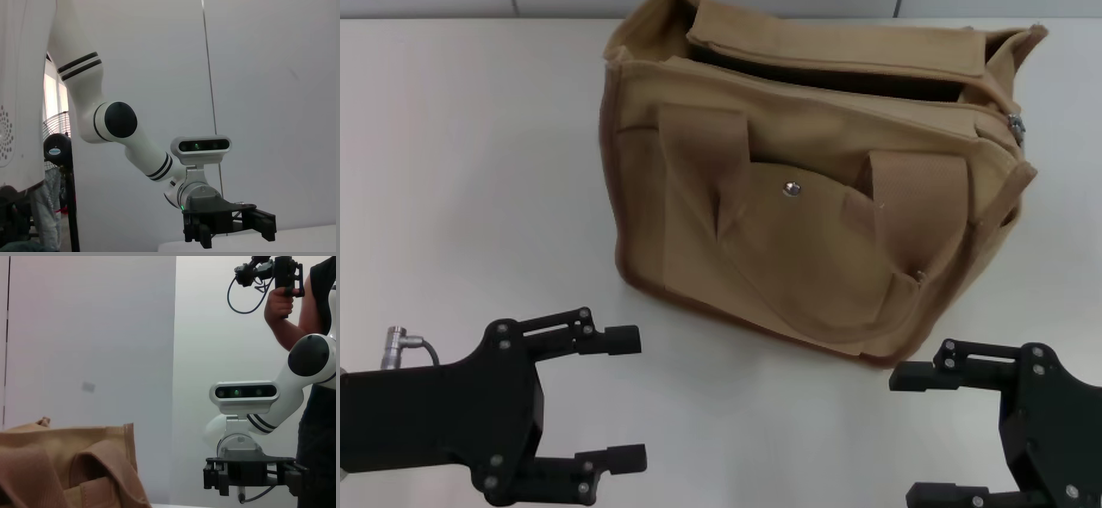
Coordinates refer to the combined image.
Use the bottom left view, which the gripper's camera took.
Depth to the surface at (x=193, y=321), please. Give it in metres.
1.816 m
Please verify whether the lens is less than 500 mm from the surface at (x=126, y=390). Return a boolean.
false
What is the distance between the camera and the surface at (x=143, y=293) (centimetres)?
76.5 cm
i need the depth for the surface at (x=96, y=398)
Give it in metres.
0.777 m
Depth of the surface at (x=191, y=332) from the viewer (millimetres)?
1819 mm
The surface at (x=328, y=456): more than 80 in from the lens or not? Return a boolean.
false
